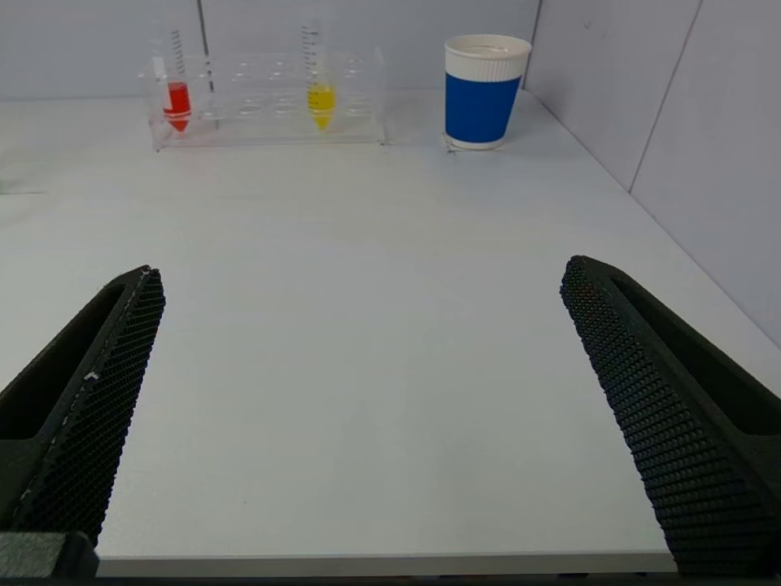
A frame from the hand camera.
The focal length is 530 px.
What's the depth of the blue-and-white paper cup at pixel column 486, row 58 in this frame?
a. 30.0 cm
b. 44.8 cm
b
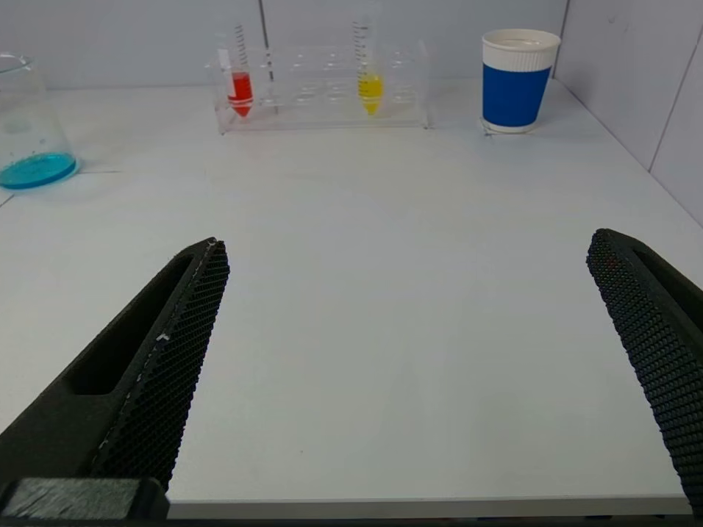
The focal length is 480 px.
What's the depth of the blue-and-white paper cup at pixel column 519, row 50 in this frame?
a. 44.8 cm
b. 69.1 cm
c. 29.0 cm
a
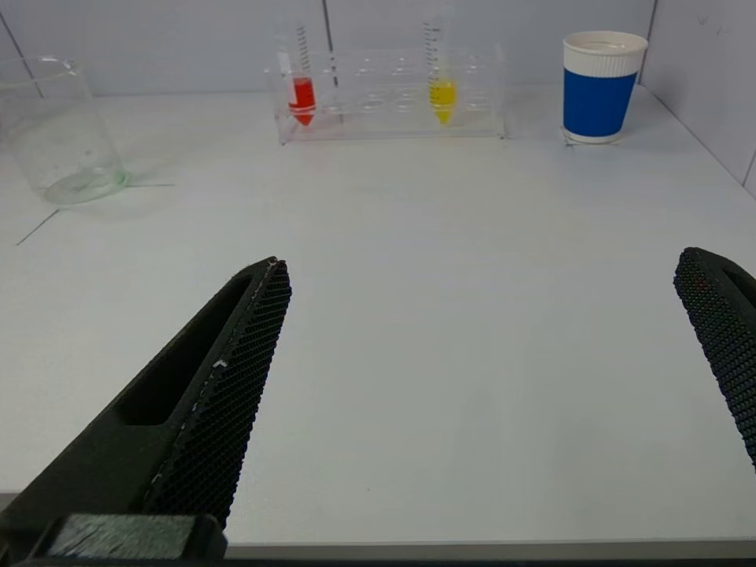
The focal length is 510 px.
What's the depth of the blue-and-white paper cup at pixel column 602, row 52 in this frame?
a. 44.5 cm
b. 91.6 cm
a
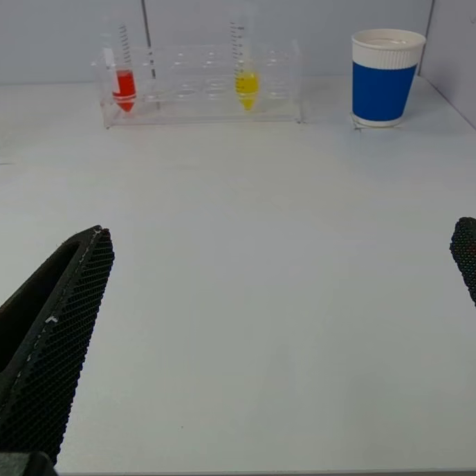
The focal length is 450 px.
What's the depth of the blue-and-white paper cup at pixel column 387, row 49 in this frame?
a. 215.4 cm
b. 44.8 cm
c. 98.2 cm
b
